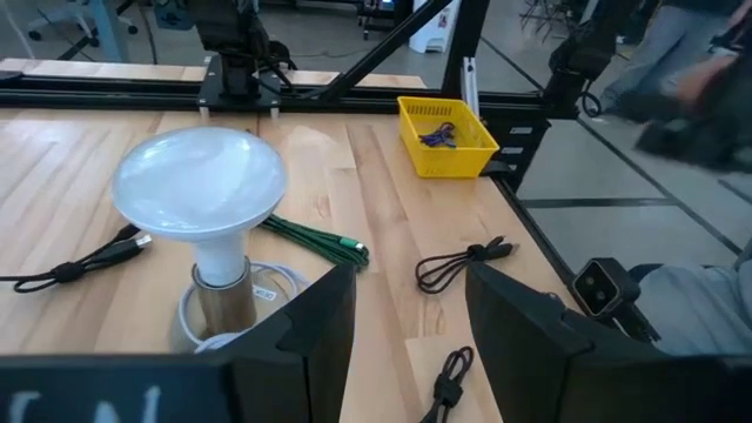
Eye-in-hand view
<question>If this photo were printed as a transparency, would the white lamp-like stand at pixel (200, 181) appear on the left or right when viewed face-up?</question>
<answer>left</answer>
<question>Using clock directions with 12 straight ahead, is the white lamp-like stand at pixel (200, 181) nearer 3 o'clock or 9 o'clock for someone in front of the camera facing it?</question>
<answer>3 o'clock</answer>
